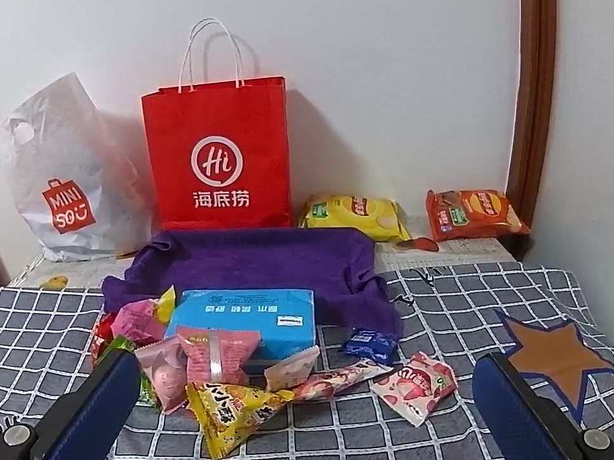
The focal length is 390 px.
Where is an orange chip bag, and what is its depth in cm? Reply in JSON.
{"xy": [477, 213], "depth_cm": 69.1}
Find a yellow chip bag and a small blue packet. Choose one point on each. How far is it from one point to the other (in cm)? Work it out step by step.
Yellow chip bag: pixel (354, 216), depth ≈ 68.2 cm
Small blue packet: pixel (368, 346), depth ≈ 41.6 cm
Gap across the image ≈ 15.9 cm
Depth gap = 68.2 - 41.6 = 26.6 cm
Total distance = √(gap across the image² + depth gap²) = √(15.9² + 26.6²) = 31.0 cm
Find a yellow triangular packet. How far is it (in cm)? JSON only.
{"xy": [230, 412], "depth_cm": 30.3}
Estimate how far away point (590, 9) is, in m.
0.435
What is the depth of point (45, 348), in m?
0.418
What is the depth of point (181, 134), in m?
0.589
